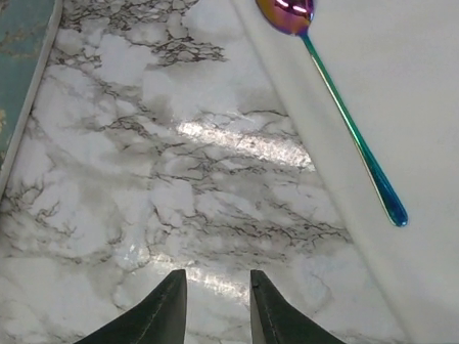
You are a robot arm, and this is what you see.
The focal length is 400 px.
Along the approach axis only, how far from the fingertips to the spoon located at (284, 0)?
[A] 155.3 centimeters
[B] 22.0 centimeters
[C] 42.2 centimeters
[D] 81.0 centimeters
B
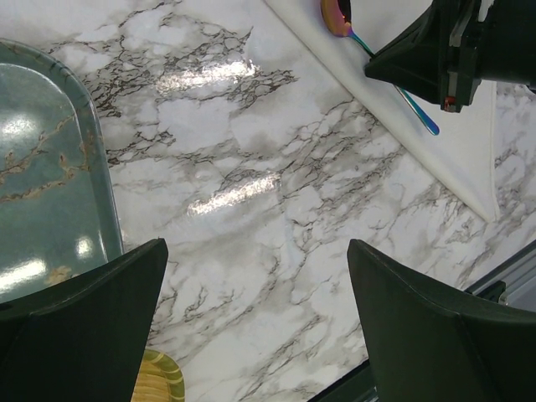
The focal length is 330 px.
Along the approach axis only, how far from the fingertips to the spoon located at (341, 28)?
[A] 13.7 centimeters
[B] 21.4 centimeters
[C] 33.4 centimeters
B
